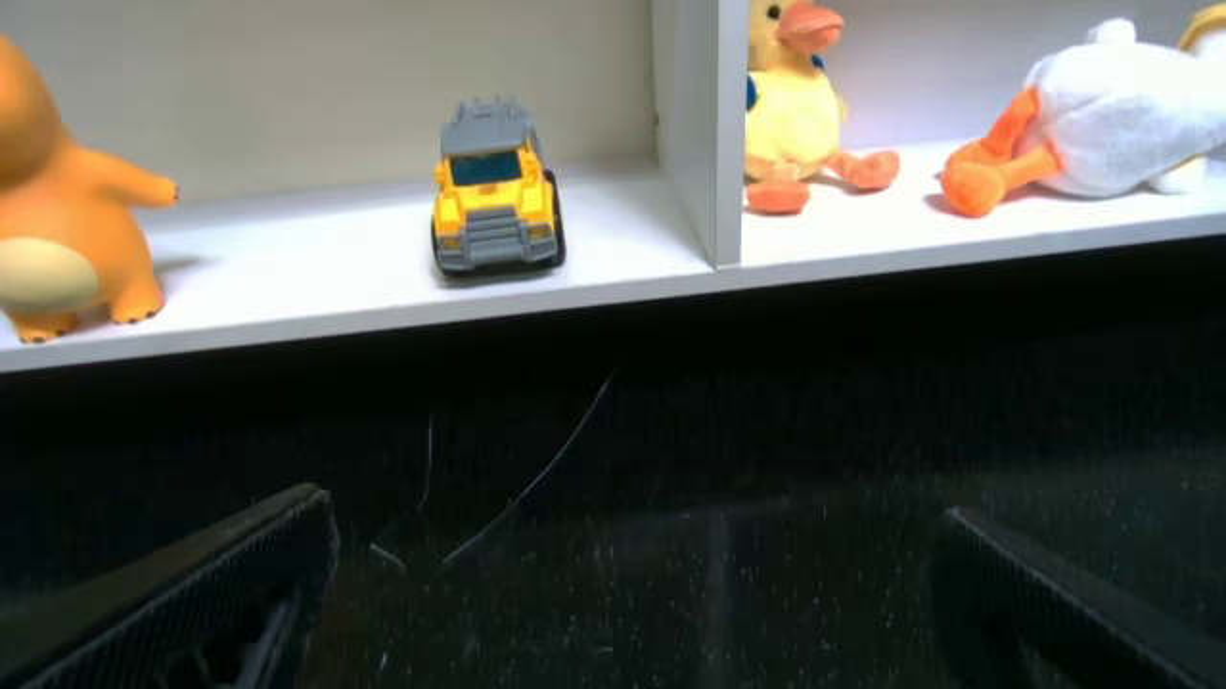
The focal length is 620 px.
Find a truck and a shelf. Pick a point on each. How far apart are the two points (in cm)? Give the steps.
Truck: at (495, 188), depth ≈ 28.6 cm
Shelf: at (573, 268), depth ≈ 31.0 cm
Gap across the image ≈ 4.9 cm
Depth gap = 31.0 - 28.6 = 2.4 cm
Straight-line distance = √(gap across the image² + depth gap²) = √(4.9² + 2.4²) = 5.5 cm
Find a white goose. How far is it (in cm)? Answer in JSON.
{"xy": [1123, 125], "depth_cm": 29.4}
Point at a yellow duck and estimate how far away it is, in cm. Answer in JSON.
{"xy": [795, 96], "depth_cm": 34.0}
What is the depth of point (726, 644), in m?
0.236
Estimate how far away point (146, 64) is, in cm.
40.5
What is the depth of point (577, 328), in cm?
43.8
